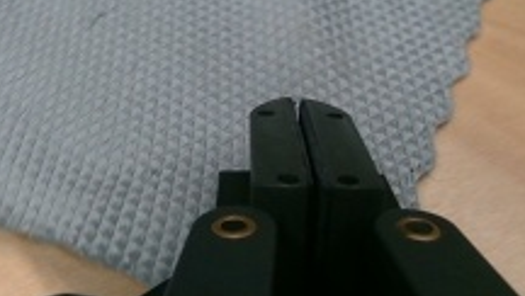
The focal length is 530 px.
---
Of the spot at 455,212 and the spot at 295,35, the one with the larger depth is the spot at 295,35.
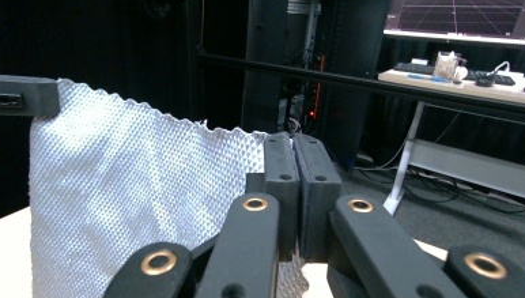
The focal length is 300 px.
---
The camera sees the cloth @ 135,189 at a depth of 0.18 m.
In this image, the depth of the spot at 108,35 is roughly 1.19 m.
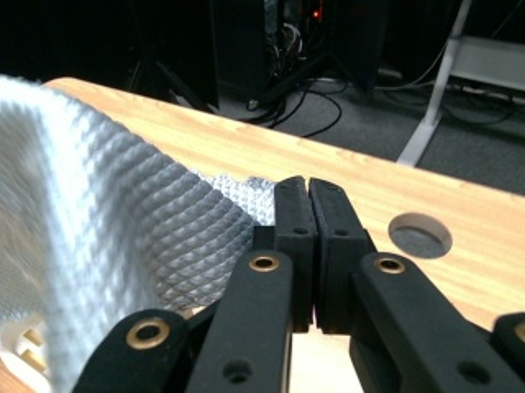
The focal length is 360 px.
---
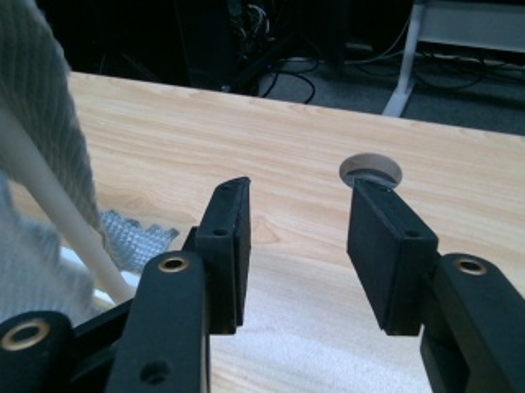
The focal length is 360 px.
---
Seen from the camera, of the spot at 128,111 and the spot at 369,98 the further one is the spot at 369,98.
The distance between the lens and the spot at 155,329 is 0.06 m.
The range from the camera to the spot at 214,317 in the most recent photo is 0.08 m.
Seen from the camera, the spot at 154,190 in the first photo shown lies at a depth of 0.10 m.
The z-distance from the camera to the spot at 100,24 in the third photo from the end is 1.15 m.
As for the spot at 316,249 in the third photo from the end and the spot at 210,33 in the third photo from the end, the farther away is the spot at 210,33 in the third photo from the end.
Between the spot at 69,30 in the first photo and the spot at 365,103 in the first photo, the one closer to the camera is the spot at 365,103 in the first photo.
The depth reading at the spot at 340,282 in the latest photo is 0.22 m.
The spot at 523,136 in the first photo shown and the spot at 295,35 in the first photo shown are 0.05 m apart.
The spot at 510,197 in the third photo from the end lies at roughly 1.59 m from the camera.
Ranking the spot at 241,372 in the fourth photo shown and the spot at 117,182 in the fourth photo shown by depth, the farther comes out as the spot at 117,182 in the fourth photo shown.
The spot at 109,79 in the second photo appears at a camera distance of 1.25 m.
